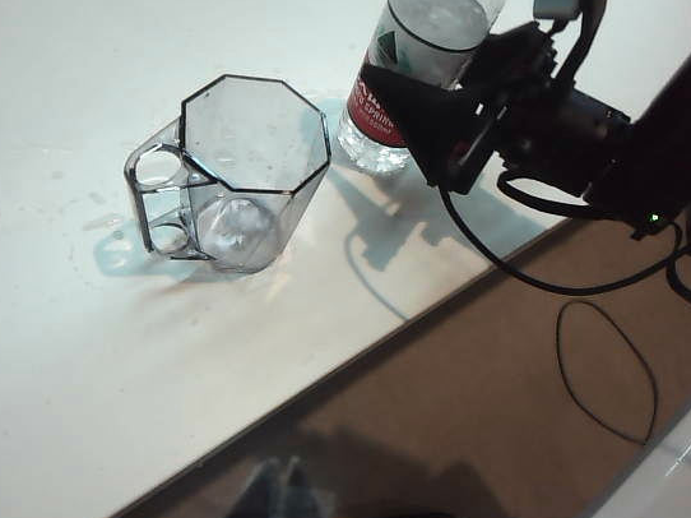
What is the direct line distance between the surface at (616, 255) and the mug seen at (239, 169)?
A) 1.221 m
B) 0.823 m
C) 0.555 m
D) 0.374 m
A
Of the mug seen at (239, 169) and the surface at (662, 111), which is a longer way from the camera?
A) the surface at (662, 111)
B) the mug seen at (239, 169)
B
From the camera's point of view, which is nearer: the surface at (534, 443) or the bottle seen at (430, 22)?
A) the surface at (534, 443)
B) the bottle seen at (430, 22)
B
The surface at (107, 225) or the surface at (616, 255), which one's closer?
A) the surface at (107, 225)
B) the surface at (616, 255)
A
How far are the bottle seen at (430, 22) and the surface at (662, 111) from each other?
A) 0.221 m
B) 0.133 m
B
